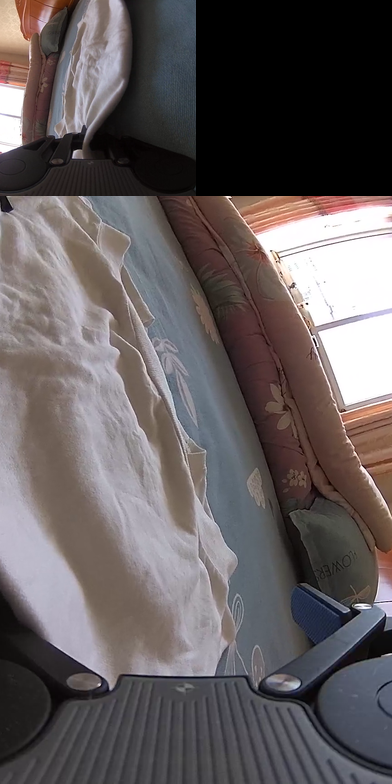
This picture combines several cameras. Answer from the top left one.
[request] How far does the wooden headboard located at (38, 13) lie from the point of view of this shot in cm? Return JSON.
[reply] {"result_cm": 76.4}
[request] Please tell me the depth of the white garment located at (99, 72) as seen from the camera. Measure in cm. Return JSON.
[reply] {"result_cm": 15.6}
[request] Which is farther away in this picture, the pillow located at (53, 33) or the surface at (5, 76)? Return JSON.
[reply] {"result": "surface at (5, 76)"}
